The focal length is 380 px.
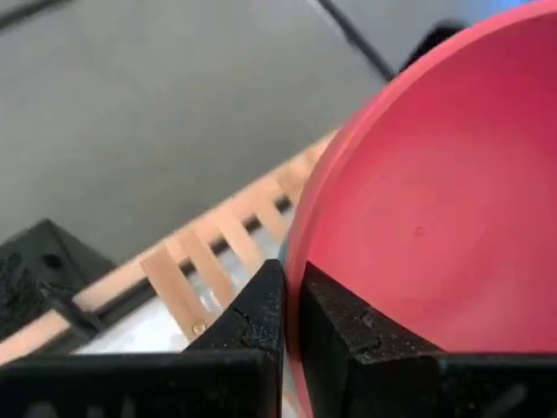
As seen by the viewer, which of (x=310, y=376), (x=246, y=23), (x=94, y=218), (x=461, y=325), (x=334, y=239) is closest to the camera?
(x=310, y=376)

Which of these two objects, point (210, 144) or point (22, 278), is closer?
point (22, 278)

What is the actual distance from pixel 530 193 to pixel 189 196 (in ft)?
3.523

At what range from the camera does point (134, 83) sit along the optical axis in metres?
1.245

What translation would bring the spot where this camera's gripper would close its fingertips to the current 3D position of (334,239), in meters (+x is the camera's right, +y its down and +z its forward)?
(0.015, -0.010, 0.012)

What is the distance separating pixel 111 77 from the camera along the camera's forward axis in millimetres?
1239

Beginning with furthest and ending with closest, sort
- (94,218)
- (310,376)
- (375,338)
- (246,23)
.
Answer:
(246,23) → (94,218) → (310,376) → (375,338)

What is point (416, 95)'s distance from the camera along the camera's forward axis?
0.366 ft

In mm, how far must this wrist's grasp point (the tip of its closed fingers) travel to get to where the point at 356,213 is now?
33

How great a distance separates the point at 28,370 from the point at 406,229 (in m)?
0.123

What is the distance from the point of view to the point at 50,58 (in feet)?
3.999

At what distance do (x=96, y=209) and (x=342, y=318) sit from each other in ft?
3.788

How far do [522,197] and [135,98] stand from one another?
127.9 cm

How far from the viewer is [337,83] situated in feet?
4.536

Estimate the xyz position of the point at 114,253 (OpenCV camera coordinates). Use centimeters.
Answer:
(-47.5, 12.9, 105.4)

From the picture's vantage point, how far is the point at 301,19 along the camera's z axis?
4.729 feet

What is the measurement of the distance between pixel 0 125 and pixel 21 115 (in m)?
0.068

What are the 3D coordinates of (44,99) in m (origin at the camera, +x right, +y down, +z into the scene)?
(-0.760, -0.357, 1.168)

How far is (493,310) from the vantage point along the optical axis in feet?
0.488

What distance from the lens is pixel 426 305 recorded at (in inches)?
5.66

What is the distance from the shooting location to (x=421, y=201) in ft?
0.441

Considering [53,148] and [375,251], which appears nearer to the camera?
[375,251]

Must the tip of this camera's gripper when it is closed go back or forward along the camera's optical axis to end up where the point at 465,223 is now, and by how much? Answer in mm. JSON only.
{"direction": "forward", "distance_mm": 32}

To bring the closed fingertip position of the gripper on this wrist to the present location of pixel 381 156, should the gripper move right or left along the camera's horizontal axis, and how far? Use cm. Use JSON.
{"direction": "right", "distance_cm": 2.9}

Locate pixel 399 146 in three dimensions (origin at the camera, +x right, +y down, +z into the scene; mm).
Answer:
(38, -20, 122)

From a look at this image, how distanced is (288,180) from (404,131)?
0.161 meters
